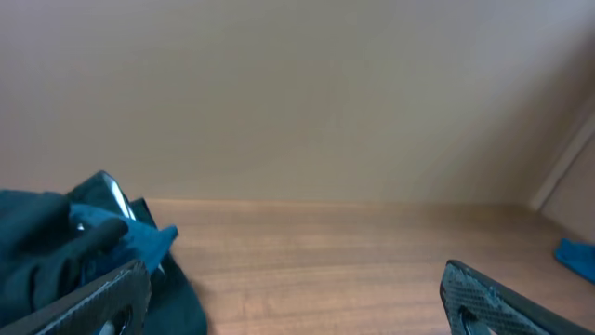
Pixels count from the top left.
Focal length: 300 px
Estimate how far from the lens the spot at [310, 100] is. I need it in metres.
0.648m
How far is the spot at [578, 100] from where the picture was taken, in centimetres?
82.3cm
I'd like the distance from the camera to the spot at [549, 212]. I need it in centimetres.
92.6cm
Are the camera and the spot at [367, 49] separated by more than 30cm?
yes
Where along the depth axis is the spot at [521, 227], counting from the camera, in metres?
0.839m
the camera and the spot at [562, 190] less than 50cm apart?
no
